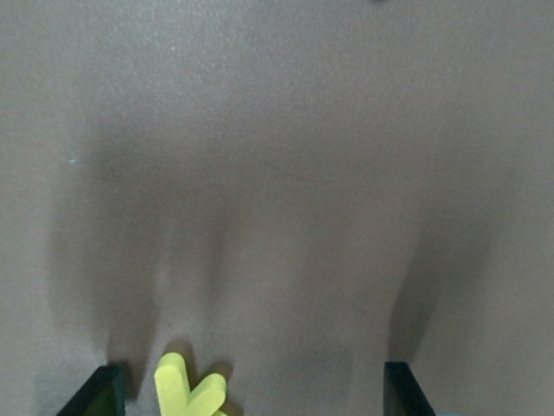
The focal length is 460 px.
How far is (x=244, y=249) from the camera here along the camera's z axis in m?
0.145

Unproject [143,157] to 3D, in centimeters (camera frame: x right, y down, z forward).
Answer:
(-4.0, -1.5, 13.8)

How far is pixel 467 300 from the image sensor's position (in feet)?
0.503

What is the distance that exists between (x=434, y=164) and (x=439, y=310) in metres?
0.049

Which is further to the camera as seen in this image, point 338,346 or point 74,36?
point 338,346

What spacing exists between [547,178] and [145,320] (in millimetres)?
137

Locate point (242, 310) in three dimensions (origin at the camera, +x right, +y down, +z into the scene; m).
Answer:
(-0.011, 0.033, 0.149)

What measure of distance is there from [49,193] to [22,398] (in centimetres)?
6.9

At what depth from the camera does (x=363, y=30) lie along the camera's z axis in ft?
0.442

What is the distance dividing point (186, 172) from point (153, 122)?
0.69 inches

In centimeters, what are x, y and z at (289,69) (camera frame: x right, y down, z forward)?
(0.4, -4.1, 13.6)

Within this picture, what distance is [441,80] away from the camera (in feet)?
0.456

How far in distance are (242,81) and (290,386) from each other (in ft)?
0.328

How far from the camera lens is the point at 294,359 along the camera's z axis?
0.154 m

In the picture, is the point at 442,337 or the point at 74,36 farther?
the point at 442,337

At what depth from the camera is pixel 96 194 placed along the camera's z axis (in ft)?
0.457

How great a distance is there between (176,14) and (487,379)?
0.512 feet

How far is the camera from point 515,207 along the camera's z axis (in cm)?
14.8

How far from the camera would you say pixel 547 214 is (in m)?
0.149

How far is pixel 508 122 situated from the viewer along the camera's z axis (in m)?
0.143

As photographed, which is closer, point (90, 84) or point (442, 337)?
point (90, 84)
